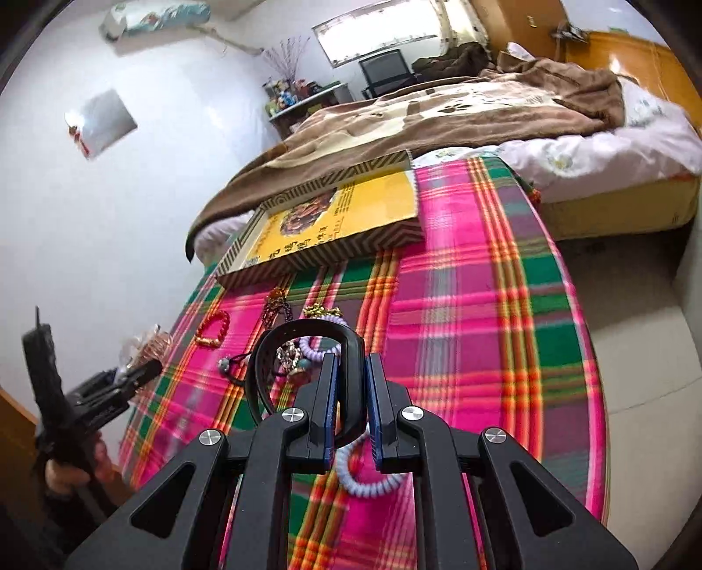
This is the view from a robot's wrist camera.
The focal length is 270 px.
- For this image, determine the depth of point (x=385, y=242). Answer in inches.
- 11.7 inches.
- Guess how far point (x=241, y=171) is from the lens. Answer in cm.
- 100.1 centimetres.
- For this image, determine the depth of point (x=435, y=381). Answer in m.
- 0.186 metres.
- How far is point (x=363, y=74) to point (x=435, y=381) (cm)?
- 287.9 centimetres.
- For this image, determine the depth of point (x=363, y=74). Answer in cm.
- 200.4 centimetres.
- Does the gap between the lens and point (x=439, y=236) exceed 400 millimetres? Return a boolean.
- False
